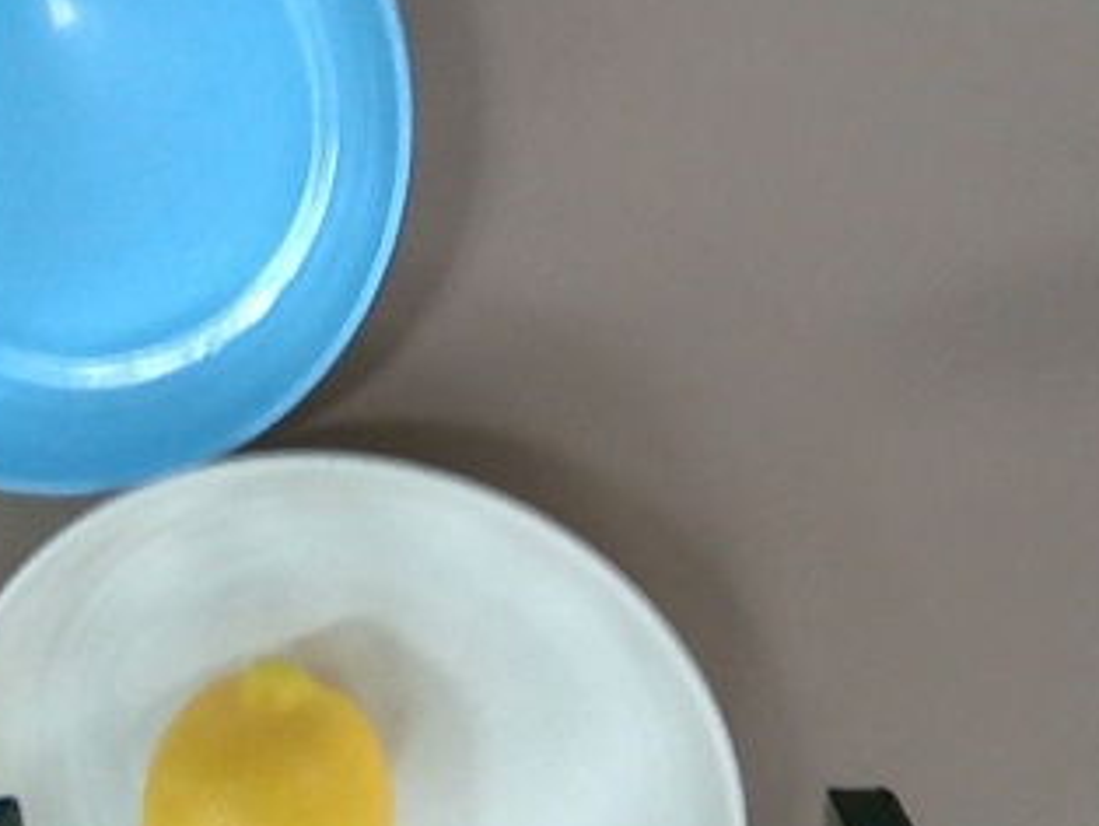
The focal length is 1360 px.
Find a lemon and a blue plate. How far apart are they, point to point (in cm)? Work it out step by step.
Lemon: pixel (271, 771), depth ≈ 32.6 cm
Blue plate: pixel (29, 99), depth ≈ 34.5 cm
Gap across the image ≈ 17.8 cm
Depth gap = 34.5 - 32.6 = 1.9 cm
Straight-line distance = √(gap across the image² + depth gap²) = √(17.8² + 1.9²) = 17.9 cm
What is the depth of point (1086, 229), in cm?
33.5
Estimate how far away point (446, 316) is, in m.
0.357
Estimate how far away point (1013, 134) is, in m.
0.332
